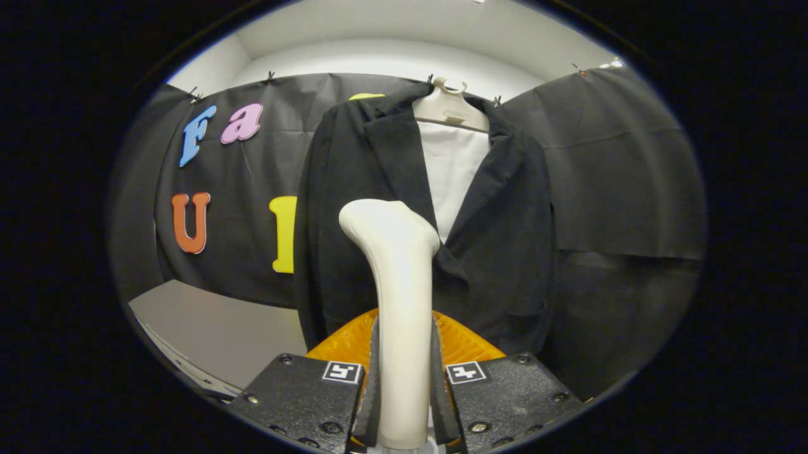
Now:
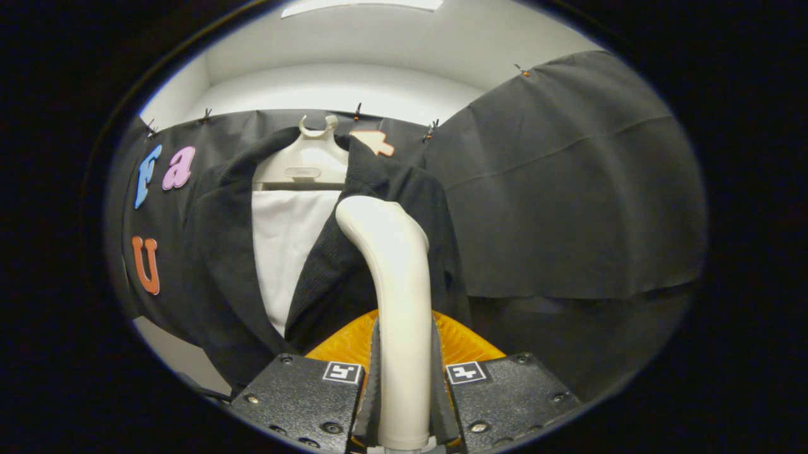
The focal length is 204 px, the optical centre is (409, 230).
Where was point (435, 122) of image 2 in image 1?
[498, 98]
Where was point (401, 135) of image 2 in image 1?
hidden
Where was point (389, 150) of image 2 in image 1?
hidden
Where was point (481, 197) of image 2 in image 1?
[549, 165]
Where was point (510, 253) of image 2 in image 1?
[571, 213]
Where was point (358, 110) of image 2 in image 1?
[430, 80]
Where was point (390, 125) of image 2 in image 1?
hidden
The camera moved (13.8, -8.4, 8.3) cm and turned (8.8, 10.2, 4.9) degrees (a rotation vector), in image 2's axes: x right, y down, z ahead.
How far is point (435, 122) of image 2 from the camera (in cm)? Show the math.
Match in image 1: (498, 98)
Lens distortion: too large to triangulate
Depth ≈ 98.1 cm
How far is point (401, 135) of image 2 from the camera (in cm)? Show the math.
Match in image 1: hidden, so can't triangulate
Depth ≈ 91.4 cm
